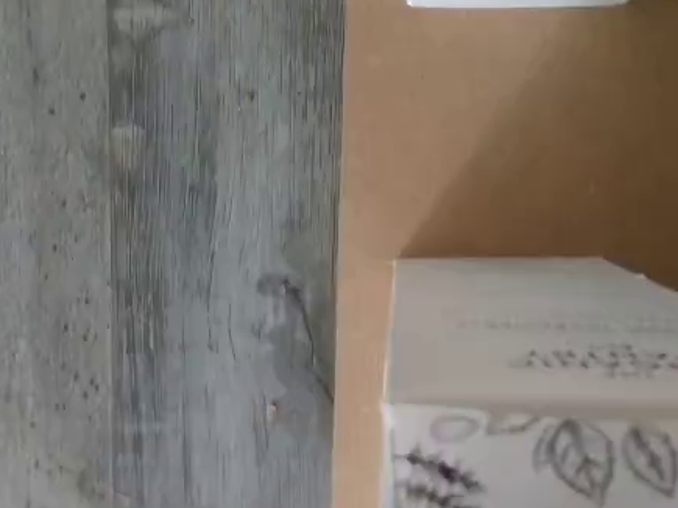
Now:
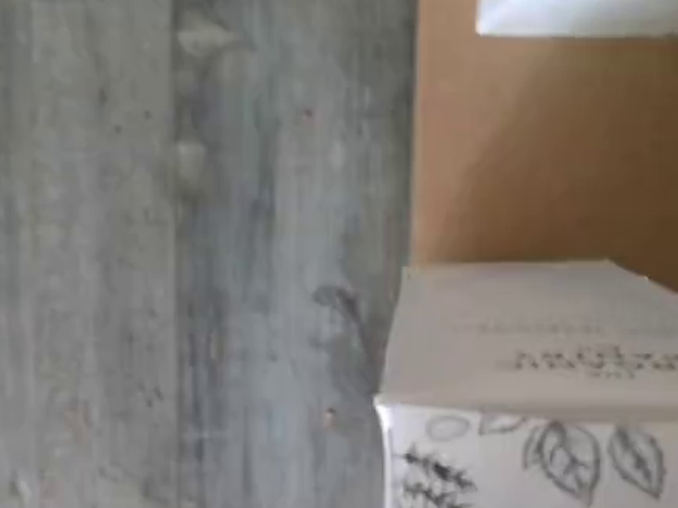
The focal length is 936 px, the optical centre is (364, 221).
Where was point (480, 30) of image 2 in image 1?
[409, 2]
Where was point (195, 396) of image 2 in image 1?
[133, 388]
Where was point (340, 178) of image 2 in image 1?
[283, 162]
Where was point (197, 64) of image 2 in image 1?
[133, 43]
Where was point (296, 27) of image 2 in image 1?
[237, 5]
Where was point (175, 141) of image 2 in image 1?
[111, 122]
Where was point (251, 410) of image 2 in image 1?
[191, 403]
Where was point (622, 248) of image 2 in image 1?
[560, 232]
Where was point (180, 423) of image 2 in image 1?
[117, 415]
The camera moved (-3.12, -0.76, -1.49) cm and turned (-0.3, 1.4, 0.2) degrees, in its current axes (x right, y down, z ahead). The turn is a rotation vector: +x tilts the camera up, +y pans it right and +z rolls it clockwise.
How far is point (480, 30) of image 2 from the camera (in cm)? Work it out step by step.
Same point in image 1: (409, 2)
Lens distortion: small
Corrected for the turn = (409, 2) rotated by (0.3, -1.4, -0.2) degrees = (385, -3)
Shift in x = 385 - 480 = -95 px
Pixels from centre = 385 - 364 = 21 px
Depth = (focal length * move right - pixels from centre * move ahead) / shift = (936 * (-3.12) - 21 * (-1.49)) / (-95) = (-2920.32 - (-31.29)) / (-95) = -2889.03 / (-95) = 30.4 cm
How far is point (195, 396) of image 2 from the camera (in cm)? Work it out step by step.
Same point in image 1: (133, 388)
Lens distortion: small
Corrected for the turn = (133, 388) rotated by (0.3, -1.4, -0.2) degrees = (109, 385)
Shift in x = 109 - 195 = -86 px
Pixels from centre = 109 - 364 = -255 px
Depth = (focal length * move right - pixels from centre * move ahead) / shift = (936 * (-3.12) - (-255) * (-1.49)) / (-86) = (-2920.32 - 379.95) / (-86) = -3300.27 / (-86) = 38.4 cm
